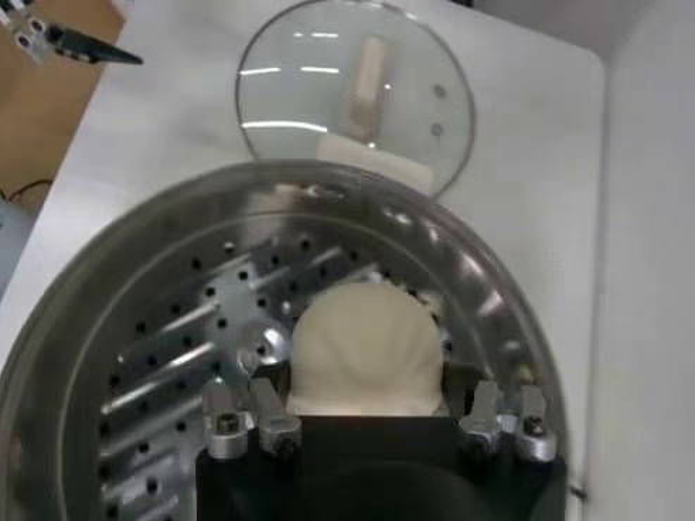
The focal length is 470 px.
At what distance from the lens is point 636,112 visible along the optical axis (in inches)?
22.83

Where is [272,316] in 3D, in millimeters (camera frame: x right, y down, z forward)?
(-50, 37, 312)

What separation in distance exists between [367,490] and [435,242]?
194 millimetres

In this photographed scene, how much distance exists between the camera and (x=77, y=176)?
47.0cm

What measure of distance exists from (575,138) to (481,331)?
1.371 feet

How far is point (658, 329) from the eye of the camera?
0.457 m

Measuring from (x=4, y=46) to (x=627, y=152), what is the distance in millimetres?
1533

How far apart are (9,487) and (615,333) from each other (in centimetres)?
54.0

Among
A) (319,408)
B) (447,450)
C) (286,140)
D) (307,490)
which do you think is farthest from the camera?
(286,140)

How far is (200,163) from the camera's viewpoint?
0.497 metres

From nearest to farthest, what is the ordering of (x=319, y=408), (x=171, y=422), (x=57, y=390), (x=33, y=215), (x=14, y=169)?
(x=319, y=408)
(x=57, y=390)
(x=171, y=422)
(x=33, y=215)
(x=14, y=169)

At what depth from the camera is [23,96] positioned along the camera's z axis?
4.073ft

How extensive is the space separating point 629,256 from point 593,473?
23.7 centimetres

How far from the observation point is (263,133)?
51.7 cm

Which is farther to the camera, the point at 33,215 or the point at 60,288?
the point at 33,215

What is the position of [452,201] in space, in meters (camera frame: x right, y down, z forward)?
(0.121, -0.068, 0.543)

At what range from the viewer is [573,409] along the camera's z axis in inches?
19.92

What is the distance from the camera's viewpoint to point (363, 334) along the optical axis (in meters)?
0.227

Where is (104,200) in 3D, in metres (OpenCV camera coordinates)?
(-0.245, -0.060, 0.468)

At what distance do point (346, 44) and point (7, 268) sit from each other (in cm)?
79.9

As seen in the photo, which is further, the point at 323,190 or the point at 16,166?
the point at 16,166

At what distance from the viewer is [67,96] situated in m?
1.260
